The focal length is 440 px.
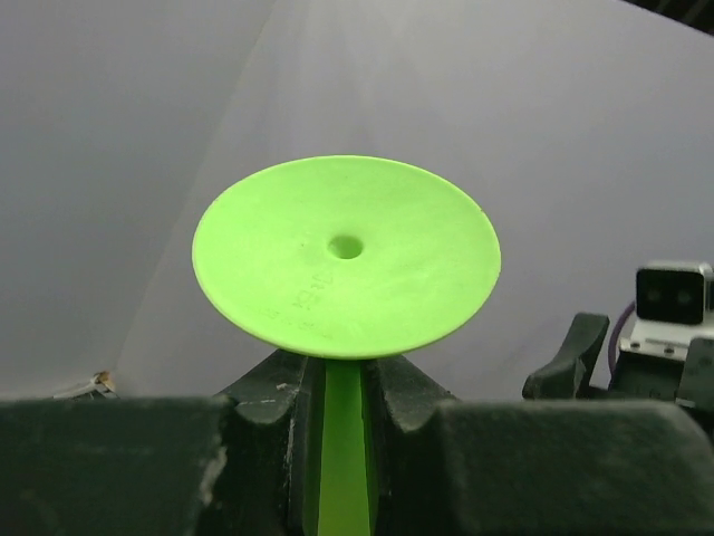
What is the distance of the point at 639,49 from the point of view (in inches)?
20.79

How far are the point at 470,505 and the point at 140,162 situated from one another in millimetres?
778

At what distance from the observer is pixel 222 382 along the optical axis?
31.98 inches

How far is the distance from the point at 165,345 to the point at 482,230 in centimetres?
86.9

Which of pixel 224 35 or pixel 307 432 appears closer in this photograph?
pixel 307 432

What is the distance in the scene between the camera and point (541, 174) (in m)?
0.581

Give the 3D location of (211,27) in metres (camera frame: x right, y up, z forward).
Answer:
(-0.212, 0.374, 0.665)

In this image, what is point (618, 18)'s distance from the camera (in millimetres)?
533

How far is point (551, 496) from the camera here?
29 millimetres

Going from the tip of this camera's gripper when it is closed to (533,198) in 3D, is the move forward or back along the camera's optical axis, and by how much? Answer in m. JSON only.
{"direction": "forward", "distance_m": 0.438}

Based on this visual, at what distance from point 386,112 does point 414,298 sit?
611 mm

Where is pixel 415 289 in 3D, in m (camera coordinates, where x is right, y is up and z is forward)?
(0.015, -0.004, 0.100)

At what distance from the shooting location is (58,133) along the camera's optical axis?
571 mm

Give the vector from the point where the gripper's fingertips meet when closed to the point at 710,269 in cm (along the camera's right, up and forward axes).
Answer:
(25.1, 2.0, 14.9)

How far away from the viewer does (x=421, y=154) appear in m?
0.641

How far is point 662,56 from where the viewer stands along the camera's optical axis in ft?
1.708

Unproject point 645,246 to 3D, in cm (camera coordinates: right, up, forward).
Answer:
(37.3, 3.1, 54.4)

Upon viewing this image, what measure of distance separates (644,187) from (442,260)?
1.853 feet

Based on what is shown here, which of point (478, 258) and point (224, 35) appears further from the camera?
point (224, 35)

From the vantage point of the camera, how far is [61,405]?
0.111 ft

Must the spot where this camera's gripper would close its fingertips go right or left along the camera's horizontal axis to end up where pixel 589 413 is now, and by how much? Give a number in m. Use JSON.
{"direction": "right", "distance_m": 0.020}

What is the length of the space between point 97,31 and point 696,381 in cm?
70.0

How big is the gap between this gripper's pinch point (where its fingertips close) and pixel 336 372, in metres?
0.039

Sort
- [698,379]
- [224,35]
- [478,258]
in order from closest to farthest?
[478,258]
[698,379]
[224,35]

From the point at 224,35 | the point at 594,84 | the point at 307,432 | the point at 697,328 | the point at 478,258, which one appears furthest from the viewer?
the point at 224,35

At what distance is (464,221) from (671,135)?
569 mm

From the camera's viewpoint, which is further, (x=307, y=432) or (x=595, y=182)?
(x=595, y=182)
